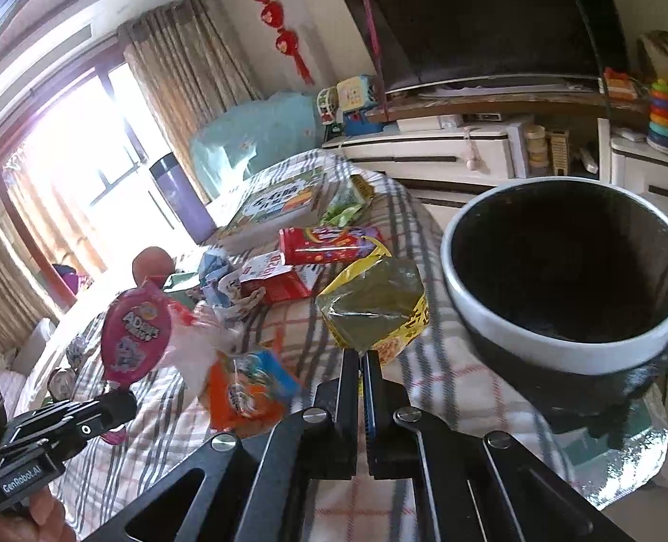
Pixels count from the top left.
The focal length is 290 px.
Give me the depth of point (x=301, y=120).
164.3 cm
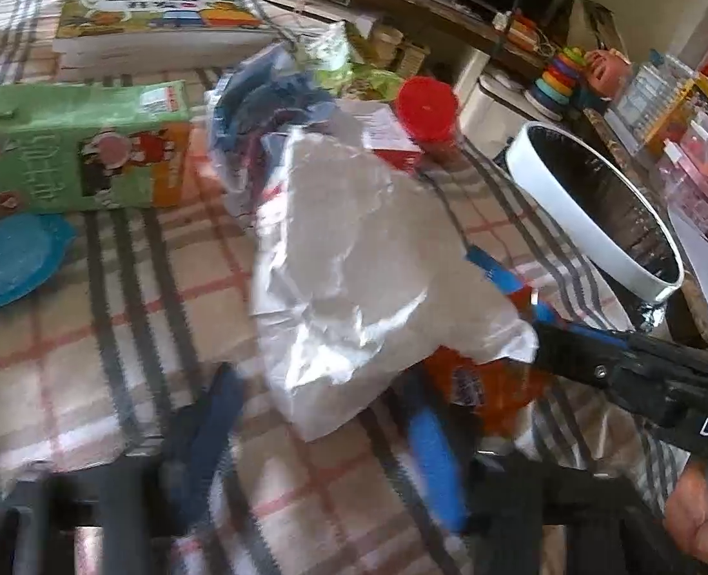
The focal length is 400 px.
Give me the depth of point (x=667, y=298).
25.3 cm
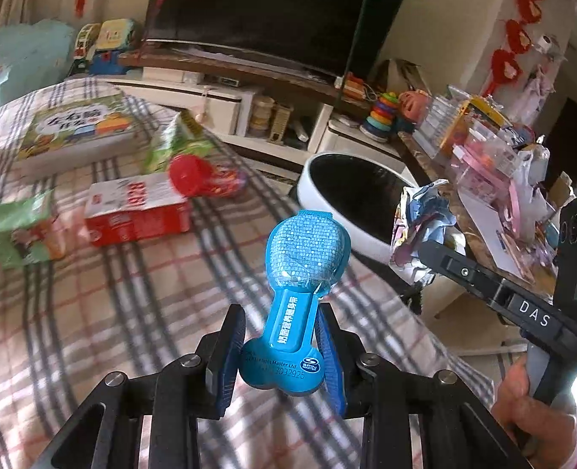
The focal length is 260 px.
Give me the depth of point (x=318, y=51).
102.9 cm
